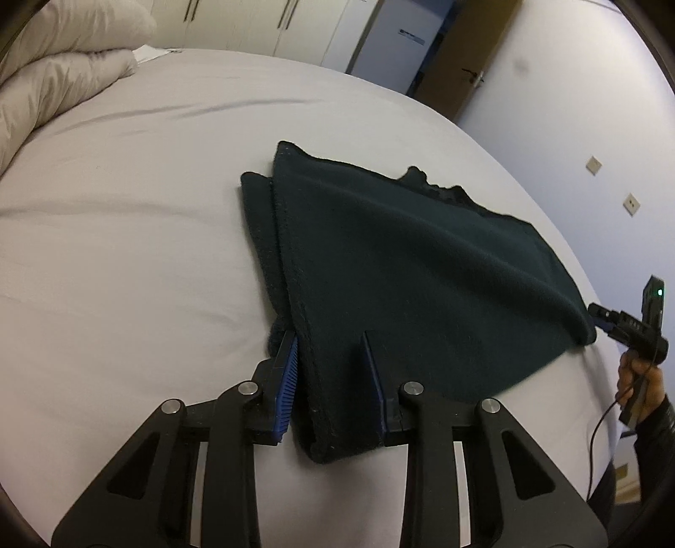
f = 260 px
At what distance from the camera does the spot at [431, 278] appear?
Approximately 17 cm

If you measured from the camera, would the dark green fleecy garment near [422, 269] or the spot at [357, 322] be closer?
The spot at [357, 322]

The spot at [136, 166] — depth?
Approximately 15 cm

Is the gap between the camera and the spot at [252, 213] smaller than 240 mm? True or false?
True

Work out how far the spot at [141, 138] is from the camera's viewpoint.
Approximately 18 cm

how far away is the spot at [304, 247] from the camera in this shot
Approximately 16 cm

